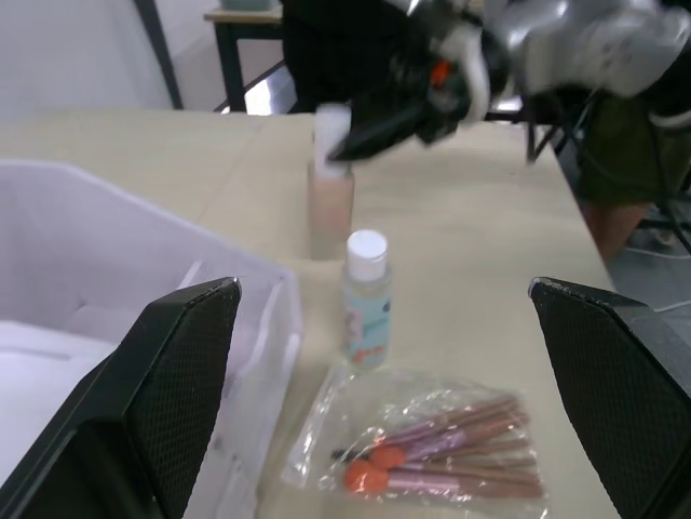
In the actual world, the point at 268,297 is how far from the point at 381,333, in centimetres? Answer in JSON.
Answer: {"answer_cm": 7.8}
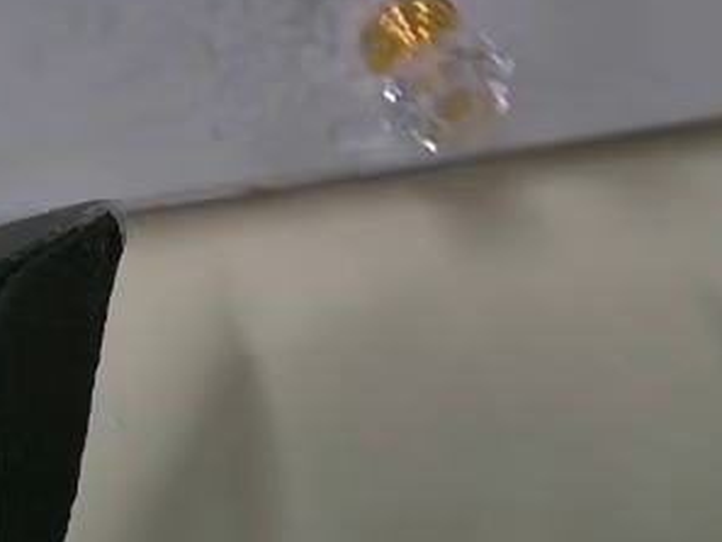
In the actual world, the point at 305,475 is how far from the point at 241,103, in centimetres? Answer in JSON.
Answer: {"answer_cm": 4.8}
